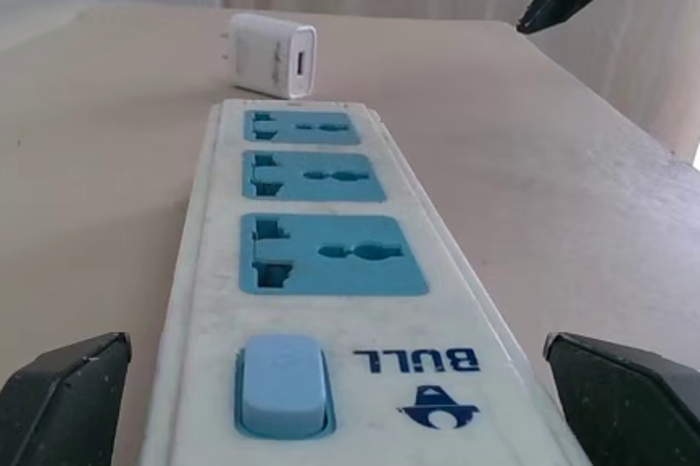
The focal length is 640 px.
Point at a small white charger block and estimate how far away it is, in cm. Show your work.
Pixel: (276, 55)
Edge pixels: (231, 49), (316, 63)
Span in pixels = √((316 − 231)² + (63 − 49)²) = 86 px
Actual span ≈ 4.7 cm
Distance = focal length × actual span / span in pixels = 640 × 4.7 / 86 = 35.0 cm
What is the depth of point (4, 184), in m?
0.231
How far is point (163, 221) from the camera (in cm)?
21.0
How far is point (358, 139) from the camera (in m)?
0.183
